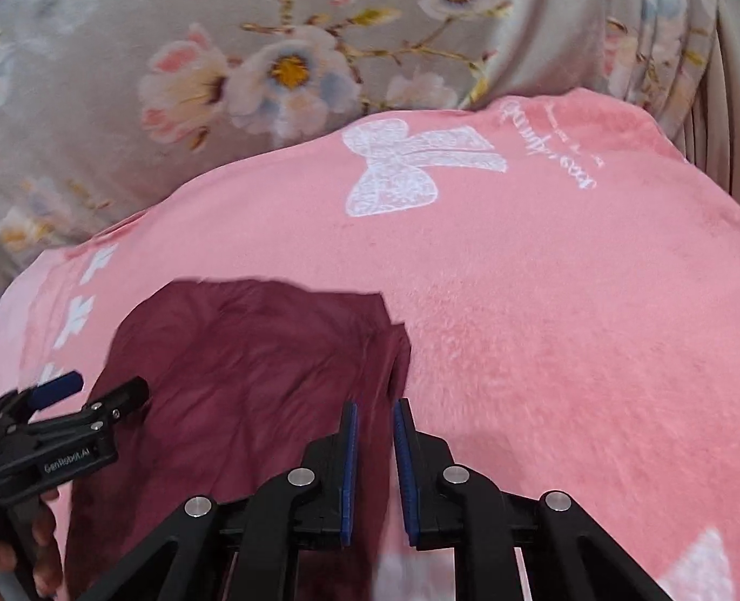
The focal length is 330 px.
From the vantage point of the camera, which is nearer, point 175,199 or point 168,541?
point 168,541

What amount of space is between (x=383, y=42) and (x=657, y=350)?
1.755 ft

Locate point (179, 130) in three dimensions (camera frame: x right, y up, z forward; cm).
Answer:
(-31.9, 29.3, 44.5)

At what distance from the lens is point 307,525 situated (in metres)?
0.060

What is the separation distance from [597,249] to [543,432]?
0.614 ft

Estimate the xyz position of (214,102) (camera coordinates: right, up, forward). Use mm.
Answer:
(-249, 326, 429)

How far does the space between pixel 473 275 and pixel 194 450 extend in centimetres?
23.9

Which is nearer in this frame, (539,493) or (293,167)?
(539,493)

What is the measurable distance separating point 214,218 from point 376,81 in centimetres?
34.3

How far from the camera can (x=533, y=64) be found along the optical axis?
417 mm

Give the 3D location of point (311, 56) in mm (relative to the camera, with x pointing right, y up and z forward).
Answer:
(-90, 382, 413)

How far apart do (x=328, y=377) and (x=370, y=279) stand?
4.21 inches

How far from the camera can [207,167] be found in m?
0.534

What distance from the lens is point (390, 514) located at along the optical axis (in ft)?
0.477

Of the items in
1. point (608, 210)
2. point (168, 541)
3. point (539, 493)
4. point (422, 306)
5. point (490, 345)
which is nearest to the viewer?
point (168, 541)

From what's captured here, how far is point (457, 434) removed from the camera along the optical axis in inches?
6.70

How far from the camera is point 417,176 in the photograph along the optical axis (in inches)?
15.04

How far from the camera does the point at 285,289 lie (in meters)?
0.263

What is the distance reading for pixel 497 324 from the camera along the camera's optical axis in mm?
219

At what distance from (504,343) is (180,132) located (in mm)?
572

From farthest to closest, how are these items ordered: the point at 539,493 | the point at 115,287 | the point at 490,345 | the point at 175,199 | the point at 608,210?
1. the point at 175,199
2. the point at 115,287
3. the point at 608,210
4. the point at 490,345
5. the point at 539,493

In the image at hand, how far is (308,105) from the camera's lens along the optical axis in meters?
0.489

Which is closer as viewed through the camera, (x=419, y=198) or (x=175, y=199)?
(x=419, y=198)
